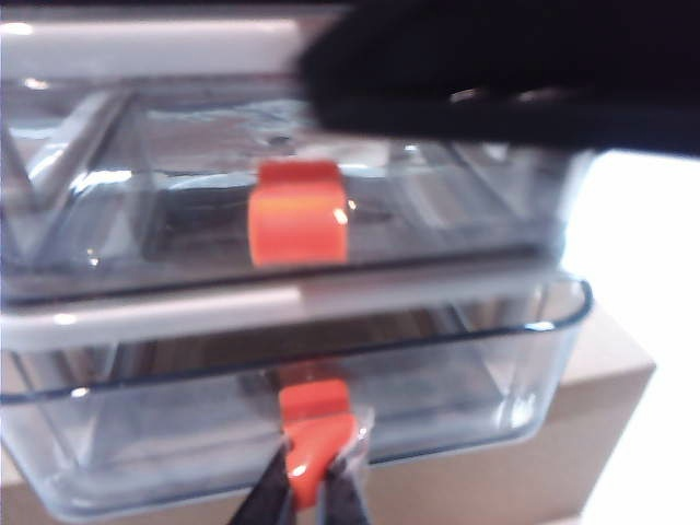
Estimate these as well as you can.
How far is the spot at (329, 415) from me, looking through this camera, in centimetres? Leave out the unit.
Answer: 10.1
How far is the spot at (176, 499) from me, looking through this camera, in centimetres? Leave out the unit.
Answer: 11.8
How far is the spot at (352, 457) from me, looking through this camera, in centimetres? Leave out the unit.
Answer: 9.2
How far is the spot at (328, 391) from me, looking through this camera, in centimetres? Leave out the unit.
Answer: 10.5
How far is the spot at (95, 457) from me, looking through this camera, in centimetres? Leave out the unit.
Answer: 11.0
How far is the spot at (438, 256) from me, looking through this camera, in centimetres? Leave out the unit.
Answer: 10.3
